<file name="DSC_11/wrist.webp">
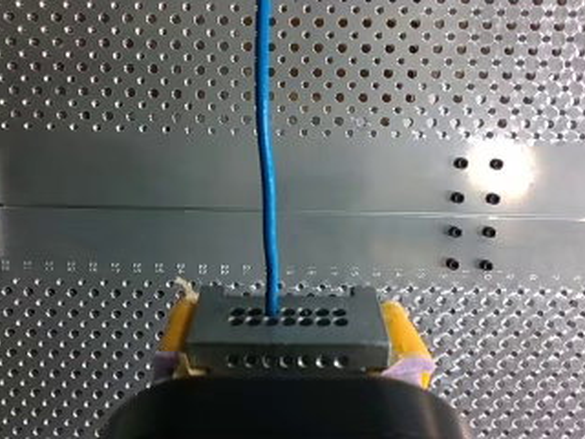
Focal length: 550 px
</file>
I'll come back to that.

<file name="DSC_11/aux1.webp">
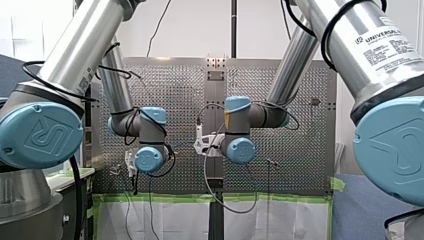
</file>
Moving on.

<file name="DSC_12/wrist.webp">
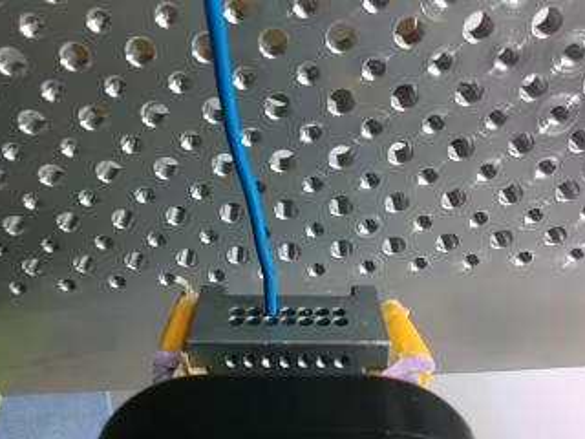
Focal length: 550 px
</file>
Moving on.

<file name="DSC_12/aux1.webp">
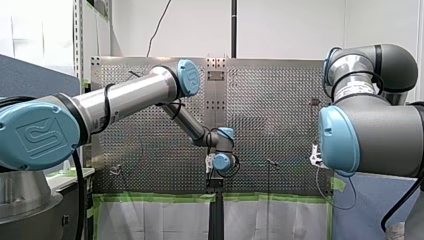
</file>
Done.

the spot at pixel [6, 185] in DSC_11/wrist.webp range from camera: 0.490 meters
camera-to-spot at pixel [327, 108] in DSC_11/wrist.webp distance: 0.483 meters
